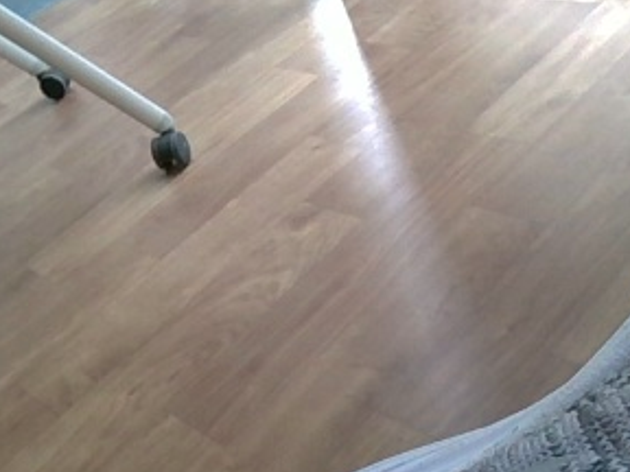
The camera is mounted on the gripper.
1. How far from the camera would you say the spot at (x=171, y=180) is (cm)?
Its depth is about 129.4 centimetres.
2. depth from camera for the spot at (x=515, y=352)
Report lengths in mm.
Its depth is about 791 millimetres.
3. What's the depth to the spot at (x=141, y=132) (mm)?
Depth: 1459 millimetres.
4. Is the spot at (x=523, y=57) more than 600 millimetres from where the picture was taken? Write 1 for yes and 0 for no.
1
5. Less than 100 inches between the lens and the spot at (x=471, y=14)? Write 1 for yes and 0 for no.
1
